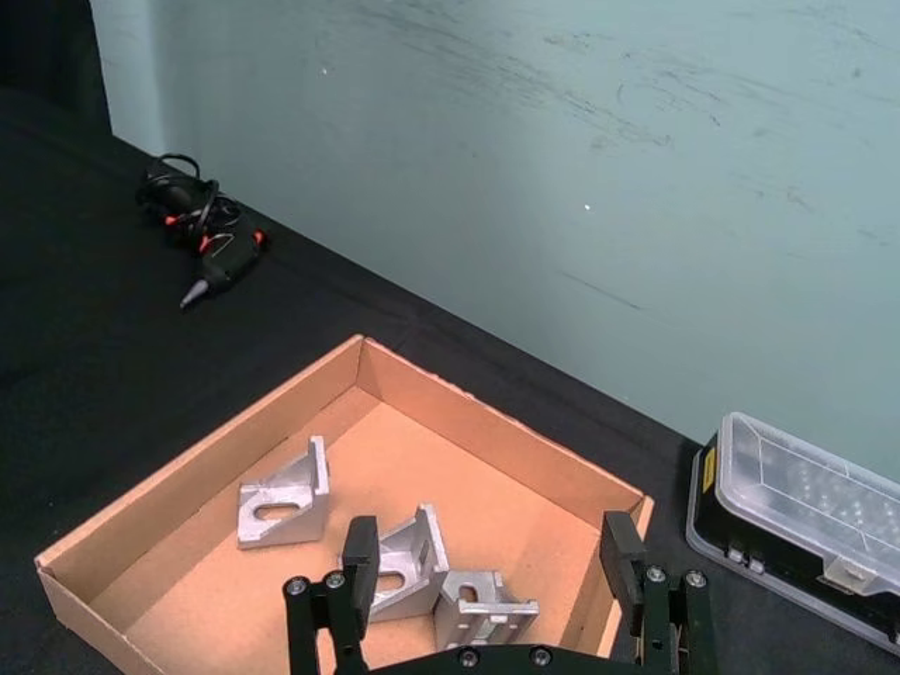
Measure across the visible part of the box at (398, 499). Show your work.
Actual span: about 26.0 cm
Edge pixels: (92, 517), (632, 487)
Apparent span = sqrt((632 - 92)^2 + (517 - 487)^2) = 541 px
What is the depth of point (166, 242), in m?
0.45
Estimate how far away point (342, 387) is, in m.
0.36
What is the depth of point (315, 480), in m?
0.26
